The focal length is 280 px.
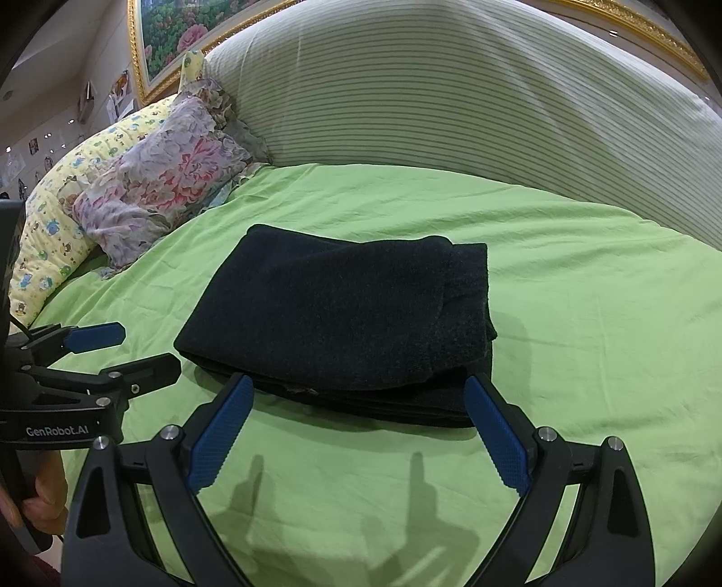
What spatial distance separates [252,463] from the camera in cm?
15.5

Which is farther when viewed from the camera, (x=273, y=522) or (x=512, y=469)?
(x=273, y=522)

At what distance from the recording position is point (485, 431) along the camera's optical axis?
9.0 cm

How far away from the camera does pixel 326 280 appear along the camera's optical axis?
192mm

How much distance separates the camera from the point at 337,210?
34.3 cm

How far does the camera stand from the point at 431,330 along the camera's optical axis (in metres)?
0.149

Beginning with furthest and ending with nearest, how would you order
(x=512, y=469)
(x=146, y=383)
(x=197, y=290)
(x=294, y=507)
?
(x=197, y=290) > (x=294, y=507) > (x=146, y=383) > (x=512, y=469)

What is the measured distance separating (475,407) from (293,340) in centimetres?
11.4

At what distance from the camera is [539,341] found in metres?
0.191

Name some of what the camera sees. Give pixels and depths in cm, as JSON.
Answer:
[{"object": "bed", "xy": [587, 316], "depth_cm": 19.1}]

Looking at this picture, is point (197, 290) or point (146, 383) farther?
point (197, 290)

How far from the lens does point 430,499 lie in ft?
0.420

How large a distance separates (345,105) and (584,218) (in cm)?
38.2

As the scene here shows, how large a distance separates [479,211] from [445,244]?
0.476 feet

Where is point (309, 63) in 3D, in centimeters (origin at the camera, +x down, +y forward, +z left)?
(-37.1, 31.4, 7.9)

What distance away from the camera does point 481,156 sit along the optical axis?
32.0 cm

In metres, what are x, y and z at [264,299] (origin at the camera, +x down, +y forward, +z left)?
(0.001, 0.194, 0.069)

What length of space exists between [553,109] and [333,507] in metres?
0.463
